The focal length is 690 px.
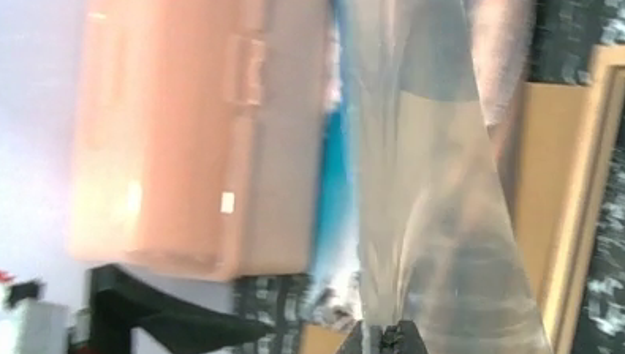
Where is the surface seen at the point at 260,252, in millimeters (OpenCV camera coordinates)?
(-52, 80, 730)

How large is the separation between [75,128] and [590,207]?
1.972ft

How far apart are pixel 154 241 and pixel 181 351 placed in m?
0.197

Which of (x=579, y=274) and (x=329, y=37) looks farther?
(x=329, y=37)

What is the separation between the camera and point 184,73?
70.1cm

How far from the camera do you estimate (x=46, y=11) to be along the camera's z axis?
83.8cm

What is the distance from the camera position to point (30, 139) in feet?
2.699

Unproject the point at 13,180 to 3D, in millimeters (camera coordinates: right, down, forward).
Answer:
(-323, 8, 811)

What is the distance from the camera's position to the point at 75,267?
33.07 inches

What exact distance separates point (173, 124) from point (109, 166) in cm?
9.1

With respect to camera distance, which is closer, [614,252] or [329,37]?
[614,252]

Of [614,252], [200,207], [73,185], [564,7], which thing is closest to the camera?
[614,252]

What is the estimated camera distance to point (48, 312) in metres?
0.382

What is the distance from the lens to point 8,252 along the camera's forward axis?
2.638 feet

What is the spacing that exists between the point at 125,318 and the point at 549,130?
0.341 meters

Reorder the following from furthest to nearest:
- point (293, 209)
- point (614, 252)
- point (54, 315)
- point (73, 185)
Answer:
1. point (73, 185)
2. point (293, 209)
3. point (614, 252)
4. point (54, 315)

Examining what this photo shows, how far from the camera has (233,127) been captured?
2.355ft

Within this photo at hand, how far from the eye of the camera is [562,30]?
1.771 ft

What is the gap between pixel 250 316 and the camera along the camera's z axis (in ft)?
2.875

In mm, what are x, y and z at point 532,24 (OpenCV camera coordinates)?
(183, -126, 564)

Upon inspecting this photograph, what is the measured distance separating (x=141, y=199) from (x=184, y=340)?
21.7cm

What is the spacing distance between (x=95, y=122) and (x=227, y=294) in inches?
11.33

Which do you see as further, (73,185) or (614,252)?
(73,185)
